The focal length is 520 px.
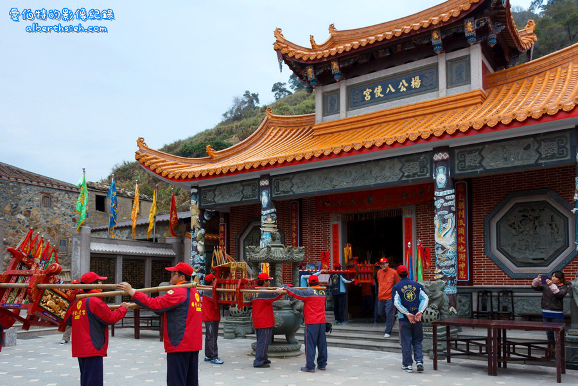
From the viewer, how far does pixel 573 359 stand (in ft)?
22.7

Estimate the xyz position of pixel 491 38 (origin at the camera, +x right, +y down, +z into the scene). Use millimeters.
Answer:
(3932, -2985, 10156)

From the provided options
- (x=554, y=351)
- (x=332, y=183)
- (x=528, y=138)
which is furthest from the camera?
(x=332, y=183)

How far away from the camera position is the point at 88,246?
12.6m

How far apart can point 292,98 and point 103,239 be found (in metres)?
44.8

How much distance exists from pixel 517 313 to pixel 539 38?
2941 centimetres

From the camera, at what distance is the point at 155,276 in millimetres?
14609

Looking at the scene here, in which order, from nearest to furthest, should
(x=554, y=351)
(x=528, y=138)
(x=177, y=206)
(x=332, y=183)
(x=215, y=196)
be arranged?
(x=554, y=351) < (x=528, y=138) < (x=332, y=183) < (x=215, y=196) < (x=177, y=206)

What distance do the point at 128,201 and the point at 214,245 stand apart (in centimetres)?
983

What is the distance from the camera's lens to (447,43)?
10625 mm

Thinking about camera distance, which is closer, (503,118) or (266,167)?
(503,118)

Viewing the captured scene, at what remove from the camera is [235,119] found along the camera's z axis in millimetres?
57219

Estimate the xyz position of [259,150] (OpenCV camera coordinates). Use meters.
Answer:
(-0.74, -1.06, 12.95)

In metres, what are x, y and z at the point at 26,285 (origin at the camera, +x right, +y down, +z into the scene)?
(-2.45, 0.86, 4.89)

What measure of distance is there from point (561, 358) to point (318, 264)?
6.43 meters

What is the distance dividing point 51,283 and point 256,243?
8656 millimetres

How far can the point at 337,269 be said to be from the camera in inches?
426

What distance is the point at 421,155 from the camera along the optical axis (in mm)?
9328

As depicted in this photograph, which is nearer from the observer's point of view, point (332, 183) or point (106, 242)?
point (332, 183)

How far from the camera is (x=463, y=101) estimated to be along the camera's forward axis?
10203 millimetres

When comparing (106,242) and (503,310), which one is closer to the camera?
(503,310)

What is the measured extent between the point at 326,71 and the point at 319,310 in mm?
6728

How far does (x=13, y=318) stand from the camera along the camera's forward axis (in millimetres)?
5379
